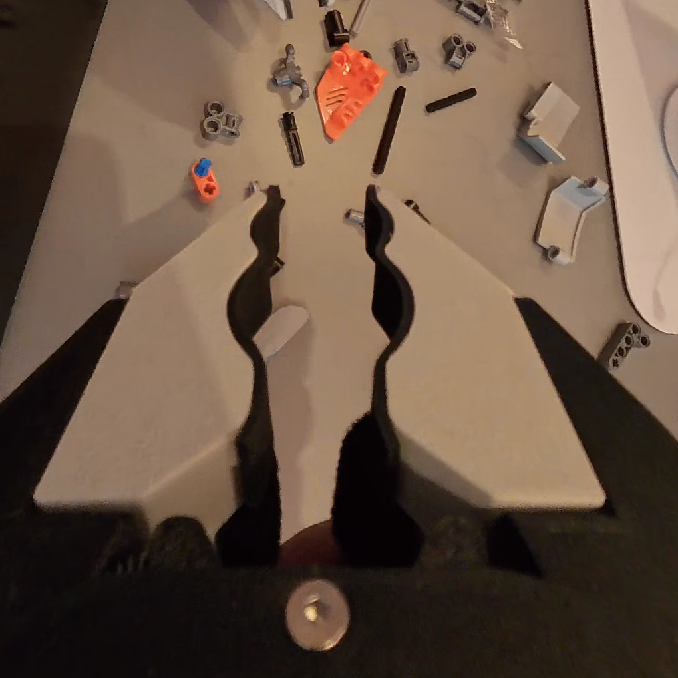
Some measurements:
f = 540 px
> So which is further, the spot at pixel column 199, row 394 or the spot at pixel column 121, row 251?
spot at pixel column 121, row 251
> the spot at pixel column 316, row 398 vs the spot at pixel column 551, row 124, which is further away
spot at pixel column 551, row 124
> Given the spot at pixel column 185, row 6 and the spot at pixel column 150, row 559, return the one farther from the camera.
spot at pixel column 185, row 6
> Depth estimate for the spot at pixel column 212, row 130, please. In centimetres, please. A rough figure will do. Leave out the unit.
21
